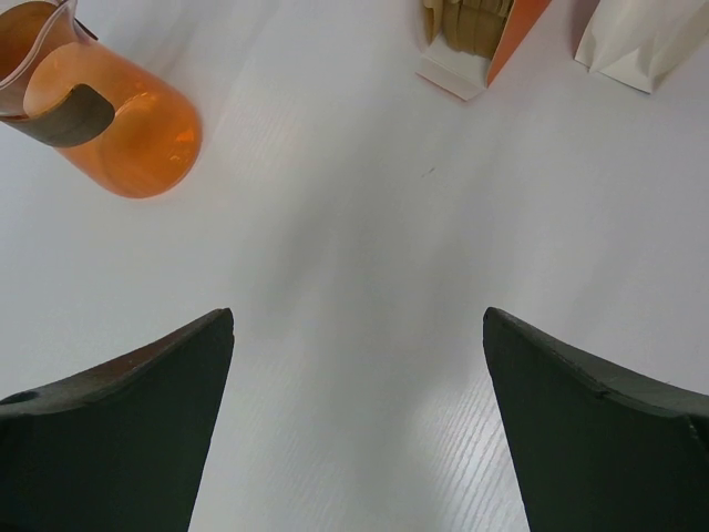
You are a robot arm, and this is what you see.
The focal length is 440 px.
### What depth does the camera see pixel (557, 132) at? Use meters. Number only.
0.283

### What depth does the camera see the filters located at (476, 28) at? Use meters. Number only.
0.273

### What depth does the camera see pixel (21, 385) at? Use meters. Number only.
0.315

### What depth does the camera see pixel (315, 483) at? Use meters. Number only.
0.274

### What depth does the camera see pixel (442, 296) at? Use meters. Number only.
0.279

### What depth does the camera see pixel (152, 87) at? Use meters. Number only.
0.275

